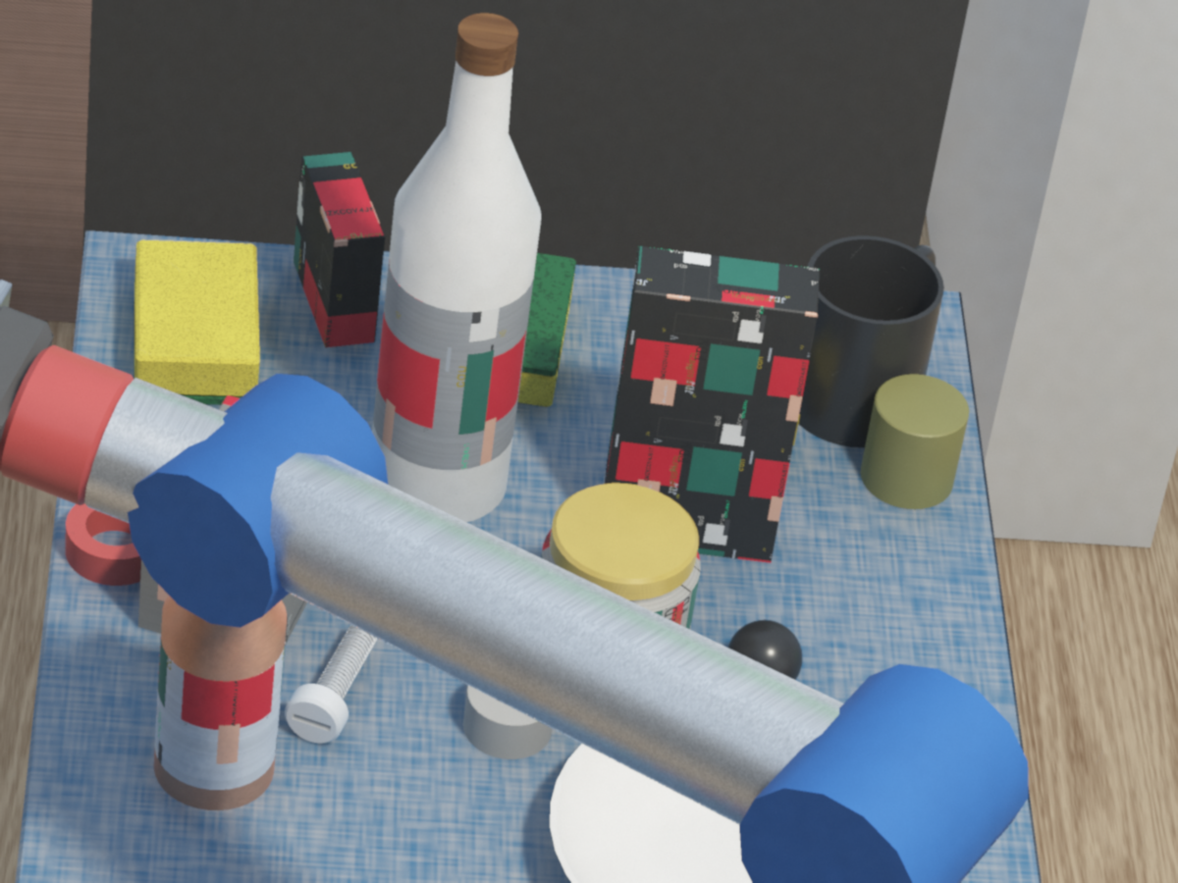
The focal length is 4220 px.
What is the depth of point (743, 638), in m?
2.180
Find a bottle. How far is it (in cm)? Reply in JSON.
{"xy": [218, 707], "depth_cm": 205.0}
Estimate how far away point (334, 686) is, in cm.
214.1
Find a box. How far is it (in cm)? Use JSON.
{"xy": [714, 390], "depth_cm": 219.9}
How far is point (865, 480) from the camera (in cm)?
232.9
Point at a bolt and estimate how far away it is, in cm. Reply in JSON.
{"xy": [325, 698], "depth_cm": 212.3}
